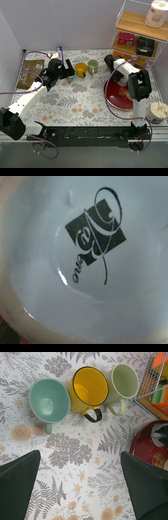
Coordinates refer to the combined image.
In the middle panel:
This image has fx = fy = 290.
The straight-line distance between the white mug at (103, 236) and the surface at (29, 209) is 0.9 inches.
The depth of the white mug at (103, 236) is 3.2 inches.
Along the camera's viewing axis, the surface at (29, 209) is 2.8 inches out.
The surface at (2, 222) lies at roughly 2.7 inches from the camera.
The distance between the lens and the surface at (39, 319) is 3.1 inches.
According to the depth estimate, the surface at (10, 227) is 2.8 inches from the camera.
